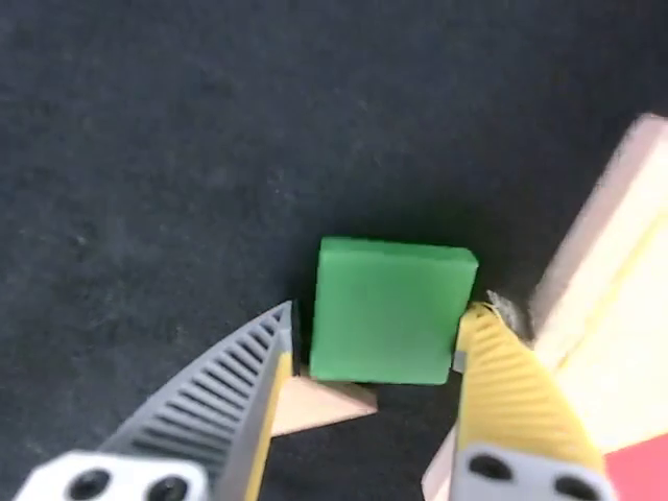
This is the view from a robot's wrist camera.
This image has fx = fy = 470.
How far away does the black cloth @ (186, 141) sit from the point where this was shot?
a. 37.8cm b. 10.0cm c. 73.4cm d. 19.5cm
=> b
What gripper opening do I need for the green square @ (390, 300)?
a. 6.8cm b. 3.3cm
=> b
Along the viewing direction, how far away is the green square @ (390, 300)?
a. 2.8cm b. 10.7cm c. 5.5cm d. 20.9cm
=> b
